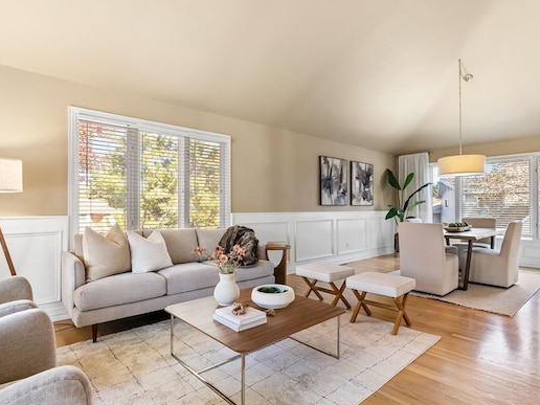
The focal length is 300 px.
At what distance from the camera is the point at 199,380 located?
2.03 meters

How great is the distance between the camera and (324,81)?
4.33 metres

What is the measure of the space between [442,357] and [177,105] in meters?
3.96

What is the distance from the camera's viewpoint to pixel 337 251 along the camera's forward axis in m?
6.02

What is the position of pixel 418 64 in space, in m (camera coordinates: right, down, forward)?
(2.14, -1.99, 4.35)

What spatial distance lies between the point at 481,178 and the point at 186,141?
6.01 metres

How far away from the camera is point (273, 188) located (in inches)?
199

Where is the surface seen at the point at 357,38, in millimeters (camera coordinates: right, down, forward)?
(1079, -2025, 3734)

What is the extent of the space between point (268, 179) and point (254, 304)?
2927 millimetres

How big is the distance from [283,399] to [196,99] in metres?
3.53

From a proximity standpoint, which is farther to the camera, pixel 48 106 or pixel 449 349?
pixel 48 106

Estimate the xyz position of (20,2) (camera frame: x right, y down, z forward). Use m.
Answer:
(-2.02, -1.62, 2.50)

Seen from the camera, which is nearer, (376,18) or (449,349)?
(449,349)

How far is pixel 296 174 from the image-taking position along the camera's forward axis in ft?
17.7

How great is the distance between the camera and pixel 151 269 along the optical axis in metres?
3.03

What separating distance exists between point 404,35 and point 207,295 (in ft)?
12.9

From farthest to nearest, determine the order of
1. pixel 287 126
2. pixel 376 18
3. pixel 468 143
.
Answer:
pixel 468 143 > pixel 287 126 > pixel 376 18

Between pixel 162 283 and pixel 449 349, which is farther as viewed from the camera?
pixel 162 283

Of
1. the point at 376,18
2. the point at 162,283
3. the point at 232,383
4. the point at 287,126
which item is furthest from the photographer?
the point at 287,126

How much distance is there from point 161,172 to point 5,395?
328cm

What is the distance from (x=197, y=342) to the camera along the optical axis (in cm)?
257

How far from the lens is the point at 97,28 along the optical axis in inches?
111

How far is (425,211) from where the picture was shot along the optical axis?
22.7ft
